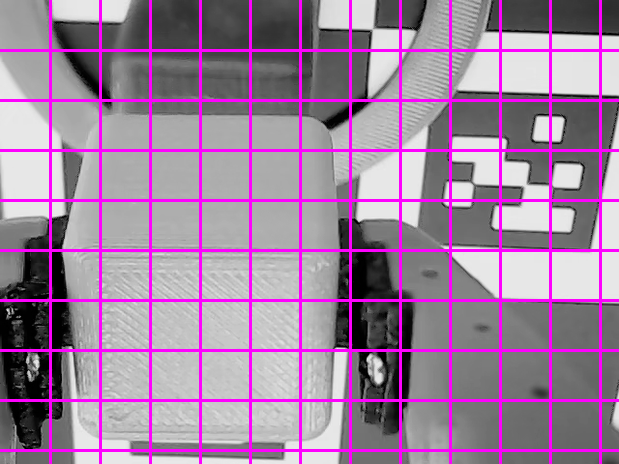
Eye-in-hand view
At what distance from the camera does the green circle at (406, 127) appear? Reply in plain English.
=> Depth: 10.8 centimeters.
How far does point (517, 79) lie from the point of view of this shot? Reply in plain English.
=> Close to 10.5 centimeters.
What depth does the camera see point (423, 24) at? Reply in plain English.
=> I'd estimate 10.1 centimeters.
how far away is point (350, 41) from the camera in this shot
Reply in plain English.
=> Close to 10.2 centimeters.
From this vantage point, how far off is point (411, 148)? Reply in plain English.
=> The camera is 11.1 centimeters from point (411, 148).
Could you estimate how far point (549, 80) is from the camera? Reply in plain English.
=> Roughly 10.5 centimeters.
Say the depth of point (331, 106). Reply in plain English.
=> I'd estimate 10.7 centimeters.
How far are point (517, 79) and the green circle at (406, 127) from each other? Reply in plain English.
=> roughly 2.0 centimeters
